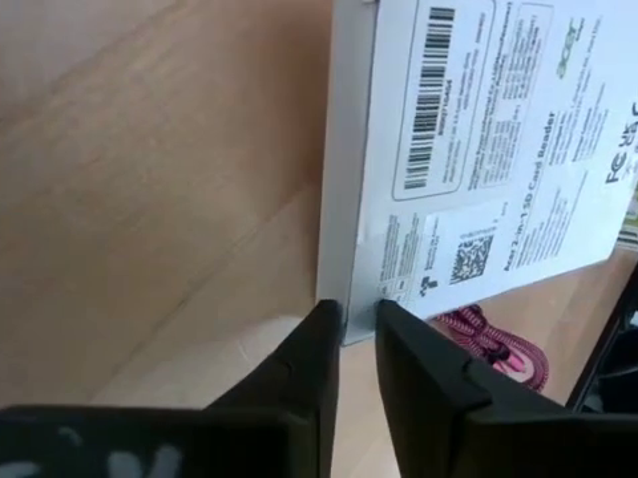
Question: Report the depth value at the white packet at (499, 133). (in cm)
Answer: The depth is 10 centimeters.

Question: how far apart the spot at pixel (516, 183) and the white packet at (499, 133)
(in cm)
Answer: 2 centimeters or so.

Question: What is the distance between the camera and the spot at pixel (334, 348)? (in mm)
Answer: Depth: 80 millimeters.

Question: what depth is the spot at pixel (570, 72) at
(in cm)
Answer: That's 11 centimeters.

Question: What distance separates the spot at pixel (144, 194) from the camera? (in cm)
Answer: That's 8 centimeters.

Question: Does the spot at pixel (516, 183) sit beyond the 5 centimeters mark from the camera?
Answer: yes

